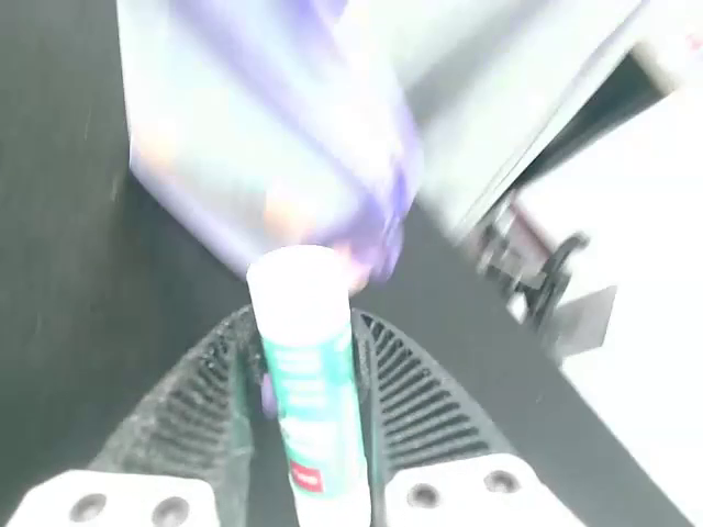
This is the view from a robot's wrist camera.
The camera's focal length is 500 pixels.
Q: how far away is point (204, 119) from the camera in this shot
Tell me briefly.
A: Along the camera's viewing axis, point (204, 119) is 200 millimetres out.
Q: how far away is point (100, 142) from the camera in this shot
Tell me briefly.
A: Along the camera's viewing axis, point (100, 142) is 338 millimetres out.
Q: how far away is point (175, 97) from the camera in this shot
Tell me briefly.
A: Along the camera's viewing axis, point (175, 97) is 200 millimetres out.
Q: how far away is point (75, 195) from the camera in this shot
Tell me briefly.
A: Along the camera's viewing axis, point (75, 195) is 312 millimetres out.
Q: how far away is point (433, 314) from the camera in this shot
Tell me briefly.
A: Along the camera's viewing axis, point (433, 314) is 412 millimetres out.
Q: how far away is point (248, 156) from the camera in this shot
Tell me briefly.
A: Along the camera's viewing axis, point (248, 156) is 201 millimetres out.
